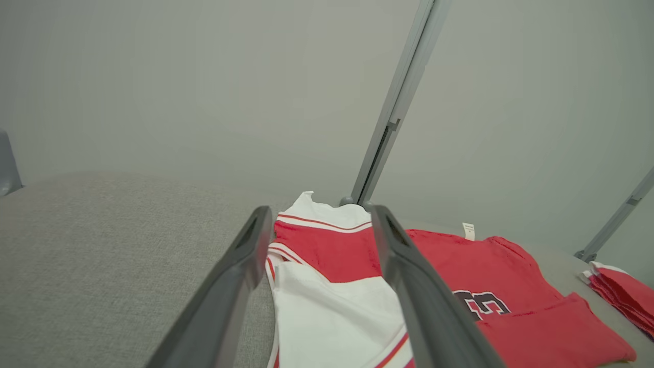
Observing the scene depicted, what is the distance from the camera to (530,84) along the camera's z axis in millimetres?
674

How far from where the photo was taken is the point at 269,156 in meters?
0.707

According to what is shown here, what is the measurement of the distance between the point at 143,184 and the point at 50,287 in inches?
7.71

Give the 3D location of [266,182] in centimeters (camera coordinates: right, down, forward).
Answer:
(-17.8, -3.9, 74.7)

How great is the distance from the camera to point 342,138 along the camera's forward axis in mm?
704

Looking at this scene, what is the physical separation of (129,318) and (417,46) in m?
0.733

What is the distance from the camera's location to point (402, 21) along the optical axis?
57.8 cm

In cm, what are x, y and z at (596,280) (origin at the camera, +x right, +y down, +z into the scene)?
(47.1, 14.9, 41.6)

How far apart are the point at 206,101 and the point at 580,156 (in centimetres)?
116.2

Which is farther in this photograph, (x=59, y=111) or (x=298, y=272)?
(x=59, y=111)

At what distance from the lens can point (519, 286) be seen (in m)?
0.345

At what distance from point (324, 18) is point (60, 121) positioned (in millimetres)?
706

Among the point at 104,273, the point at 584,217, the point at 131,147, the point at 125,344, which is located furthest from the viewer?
the point at 584,217

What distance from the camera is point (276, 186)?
2.481 feet

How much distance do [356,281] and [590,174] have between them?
106.9cm

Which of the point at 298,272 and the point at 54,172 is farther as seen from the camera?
the point at 54,172

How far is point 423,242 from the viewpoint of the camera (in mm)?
390

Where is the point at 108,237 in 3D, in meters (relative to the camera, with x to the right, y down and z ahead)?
(-0.220, 0.042, 0.246)

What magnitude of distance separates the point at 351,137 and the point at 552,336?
57.3 cm

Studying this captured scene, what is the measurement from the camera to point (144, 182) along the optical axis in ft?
1.184

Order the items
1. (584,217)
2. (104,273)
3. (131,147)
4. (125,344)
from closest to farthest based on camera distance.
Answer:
1. (125,344)
2. (104,273)
3. (131,147)
4. (584,217)

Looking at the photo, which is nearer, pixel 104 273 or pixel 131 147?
pixel 104 273

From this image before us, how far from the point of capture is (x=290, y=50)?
585 mm
